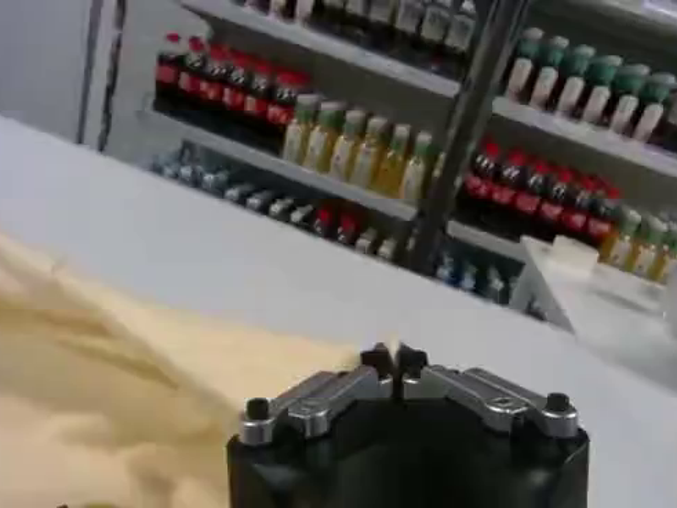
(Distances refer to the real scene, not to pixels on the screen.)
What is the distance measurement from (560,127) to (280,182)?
906 millimetres

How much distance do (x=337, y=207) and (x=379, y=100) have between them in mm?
422

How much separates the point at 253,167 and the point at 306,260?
3.855 feet

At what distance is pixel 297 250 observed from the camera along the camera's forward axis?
535mm

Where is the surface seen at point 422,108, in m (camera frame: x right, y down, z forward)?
(0.290, -0.497, 1.552)

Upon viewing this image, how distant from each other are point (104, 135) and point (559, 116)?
4.183ft

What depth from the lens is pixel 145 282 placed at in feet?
1.225

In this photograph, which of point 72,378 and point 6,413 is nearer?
point 6,413

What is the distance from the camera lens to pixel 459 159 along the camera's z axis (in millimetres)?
1148

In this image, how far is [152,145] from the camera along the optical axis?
155.1 cm

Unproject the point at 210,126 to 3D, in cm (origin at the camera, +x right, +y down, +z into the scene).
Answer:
(-37.2, -37.2, 138.1)

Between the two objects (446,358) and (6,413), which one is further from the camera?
(446,358)

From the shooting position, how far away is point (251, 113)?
135.4 centimetres

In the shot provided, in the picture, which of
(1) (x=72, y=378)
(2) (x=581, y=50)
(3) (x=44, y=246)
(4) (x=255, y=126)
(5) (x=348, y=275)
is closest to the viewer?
(1) (x=72, y=378)

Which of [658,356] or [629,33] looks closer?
[658,356]

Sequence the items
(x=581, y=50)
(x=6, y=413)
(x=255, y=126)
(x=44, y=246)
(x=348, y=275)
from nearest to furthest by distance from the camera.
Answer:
(x=6, y=413), (x=44, y=246), (x=348, y=275), (x=581, y=50), (x=255, y=126)

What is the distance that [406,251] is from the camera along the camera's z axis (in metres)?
1.248

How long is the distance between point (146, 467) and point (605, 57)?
137.7 cm

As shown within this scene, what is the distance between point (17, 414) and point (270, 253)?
11.70 inches

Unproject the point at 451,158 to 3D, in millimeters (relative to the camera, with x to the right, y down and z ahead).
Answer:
(290, -245, 1152)

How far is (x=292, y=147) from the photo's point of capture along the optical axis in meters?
1.348

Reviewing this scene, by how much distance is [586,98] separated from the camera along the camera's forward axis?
3.864 ft

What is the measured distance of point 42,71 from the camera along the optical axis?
213.9 cm
